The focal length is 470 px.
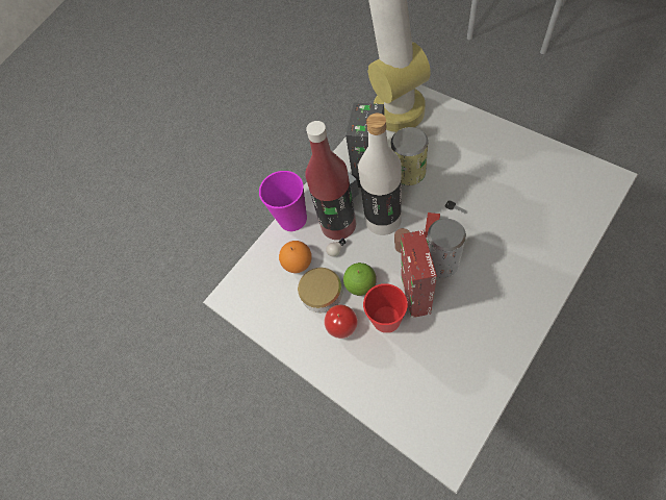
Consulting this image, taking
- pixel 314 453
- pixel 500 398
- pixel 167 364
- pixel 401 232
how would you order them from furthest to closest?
pixel 167 364 → pixel 314 453 → pixel 401 232 → pixel 500 398

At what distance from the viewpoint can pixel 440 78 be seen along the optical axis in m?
2.41

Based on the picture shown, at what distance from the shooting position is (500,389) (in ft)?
2.67

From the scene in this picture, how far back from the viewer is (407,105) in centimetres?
106.1

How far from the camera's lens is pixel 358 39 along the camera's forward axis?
2.62m

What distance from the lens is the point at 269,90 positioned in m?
2.53

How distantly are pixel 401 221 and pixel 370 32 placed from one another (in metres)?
2.00

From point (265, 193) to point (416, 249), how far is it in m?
0.35

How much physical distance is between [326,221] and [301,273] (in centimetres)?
12.2

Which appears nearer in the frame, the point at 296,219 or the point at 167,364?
the point at 296,219

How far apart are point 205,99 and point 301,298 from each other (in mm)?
1988

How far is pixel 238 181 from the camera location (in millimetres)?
2273

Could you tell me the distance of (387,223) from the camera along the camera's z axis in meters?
0.94

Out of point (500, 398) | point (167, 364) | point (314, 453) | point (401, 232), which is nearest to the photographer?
point (500, 398)

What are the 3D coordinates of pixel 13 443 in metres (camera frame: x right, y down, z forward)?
(-1.241, 0.749, 1.832)

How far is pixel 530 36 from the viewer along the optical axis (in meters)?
2.46

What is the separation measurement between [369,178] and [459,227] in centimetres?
18.0

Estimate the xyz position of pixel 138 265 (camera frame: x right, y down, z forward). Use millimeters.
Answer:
(-875, 68, 2130)

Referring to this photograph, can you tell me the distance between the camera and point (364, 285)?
88.3 cm

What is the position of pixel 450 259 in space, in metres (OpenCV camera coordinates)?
(0.210, 0.018, 0.848)

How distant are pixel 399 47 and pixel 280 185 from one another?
0.36 metres

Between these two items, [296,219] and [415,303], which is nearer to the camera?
[415,303]
